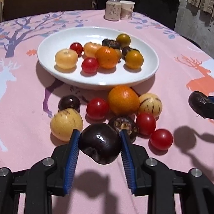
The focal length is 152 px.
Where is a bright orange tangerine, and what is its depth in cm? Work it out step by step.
Position in the image: (123, 100)
Opposite edges: (107, 100), (139, 100)
Size in the image = 139 - 107 = 32 px
True size ≈ 4.5 cm
Distance from the camera = focal length * true size / size in the image = 152 * 4.5 / 32 = 21.4 cm
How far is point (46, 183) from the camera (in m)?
0.06
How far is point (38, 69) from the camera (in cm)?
29.1
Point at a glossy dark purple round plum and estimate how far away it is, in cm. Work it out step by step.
Position in the image: (100, 143)
Opposite edges: (84, 129), (118, 155)
Size in the image = sqrt((118 - 84)^2 + (155 - 129)^2) = 43 px
True size ≈ 3.2 cm
Distance from the camera = focal length * true size / size in the image = 152 * 3.2 / 43 = 11.3 cm
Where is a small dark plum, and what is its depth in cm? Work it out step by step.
Position in the image: (69, 103)
Opposite edges: (58, 102), (80, 104)
Size in the image = sqrt((80 - 58)^2 + (104 - 102)^2) = 22 px
True size ≈ 3.1 cm
Distance from the camera = focal length * true size / size in the image = 152 * 3.1 / 22 = 21.4 cm
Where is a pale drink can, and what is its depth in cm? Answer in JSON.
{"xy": [113, 9], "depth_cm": 54.5}
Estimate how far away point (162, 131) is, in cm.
18.0
